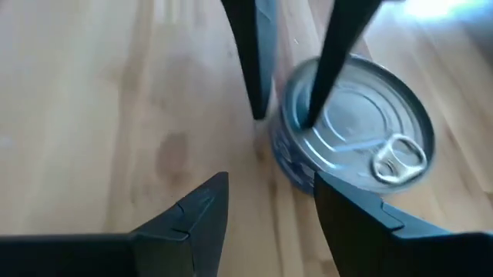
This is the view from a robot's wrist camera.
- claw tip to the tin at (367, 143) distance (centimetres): 5
